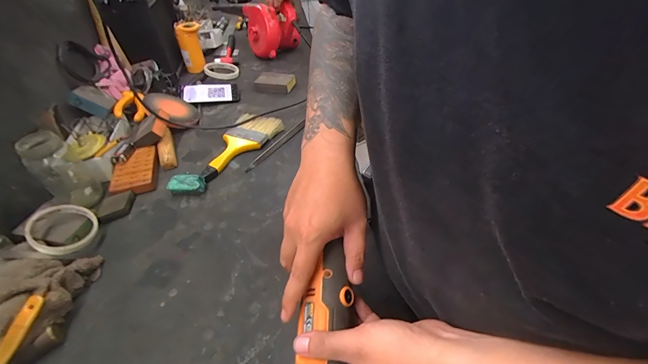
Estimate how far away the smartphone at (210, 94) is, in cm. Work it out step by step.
Edges: (181, 94), (238, 93)
Actual size across the line of sight ≈ 15.9 cm
Apparent size = sqrt((238 - 181)^2 + (94 - 93)^2) = 57 px
Focal length ≈ 300 px
Distance = focal length * actual size / apparent size = 300 * 15.9 / 57 = 83.7 cm
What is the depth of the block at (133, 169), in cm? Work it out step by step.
Edges: (138, 148), (138, 194)
Actual size across the line of sight ≈ 9.3 cm
Apparent size = 194 - 148 = 46 px
Distance = focal length * actual size / apparent size = 300 * 9.3 / 46 = 60.7 cm
